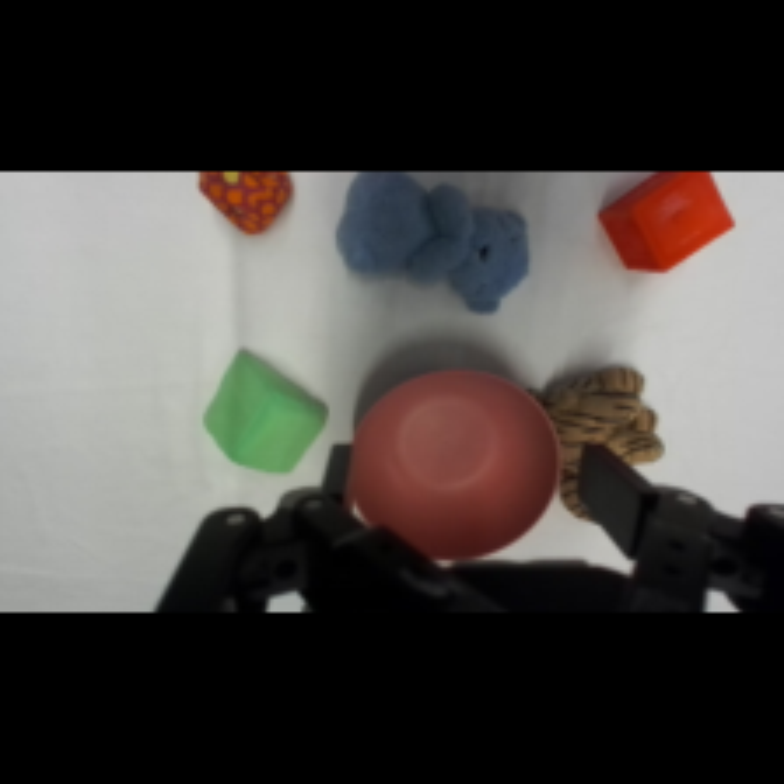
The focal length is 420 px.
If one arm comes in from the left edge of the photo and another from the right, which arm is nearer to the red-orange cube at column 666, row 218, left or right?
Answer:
right
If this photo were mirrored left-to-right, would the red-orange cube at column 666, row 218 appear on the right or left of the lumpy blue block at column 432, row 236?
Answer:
left
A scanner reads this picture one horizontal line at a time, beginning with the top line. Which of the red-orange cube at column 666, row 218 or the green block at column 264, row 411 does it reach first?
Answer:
the red-orange cube
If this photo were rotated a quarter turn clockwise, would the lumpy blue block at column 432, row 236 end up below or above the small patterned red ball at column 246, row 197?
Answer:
below
